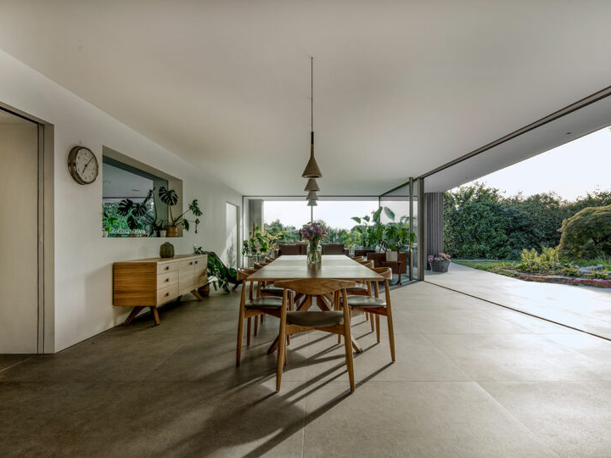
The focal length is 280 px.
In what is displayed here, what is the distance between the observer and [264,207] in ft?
35.9

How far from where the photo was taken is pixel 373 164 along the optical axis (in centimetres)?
576

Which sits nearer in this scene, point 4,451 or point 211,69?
point 4,451

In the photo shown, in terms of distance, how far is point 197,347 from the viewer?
9.21ft

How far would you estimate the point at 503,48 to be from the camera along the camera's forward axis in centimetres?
215

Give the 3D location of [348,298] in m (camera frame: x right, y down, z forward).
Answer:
(0.43, 0.68, 2.78)

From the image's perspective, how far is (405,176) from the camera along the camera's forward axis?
6.96m

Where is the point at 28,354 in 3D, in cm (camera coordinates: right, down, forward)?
(-255, 116, 269)

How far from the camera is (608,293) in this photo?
4866mm

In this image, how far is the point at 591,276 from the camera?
230 inches

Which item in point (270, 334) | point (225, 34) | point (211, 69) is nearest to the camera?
point (225, 34)

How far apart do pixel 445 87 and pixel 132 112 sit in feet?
11.3

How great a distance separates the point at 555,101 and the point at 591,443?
10.4 ft

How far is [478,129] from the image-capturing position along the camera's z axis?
3.83 meters

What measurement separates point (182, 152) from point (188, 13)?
342cm

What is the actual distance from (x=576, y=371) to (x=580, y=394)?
0.43 metres

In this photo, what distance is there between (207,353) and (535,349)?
3040 mm

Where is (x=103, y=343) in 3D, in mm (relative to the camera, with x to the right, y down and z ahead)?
(-2062, 1166, 2955)

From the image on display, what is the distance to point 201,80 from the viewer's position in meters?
2.65

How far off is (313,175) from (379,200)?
749 cm

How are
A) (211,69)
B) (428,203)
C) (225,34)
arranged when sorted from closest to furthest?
(225,34)
(211,69)
(428,203)

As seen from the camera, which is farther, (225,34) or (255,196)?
(255,196)

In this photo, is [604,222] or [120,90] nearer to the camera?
[120,90]
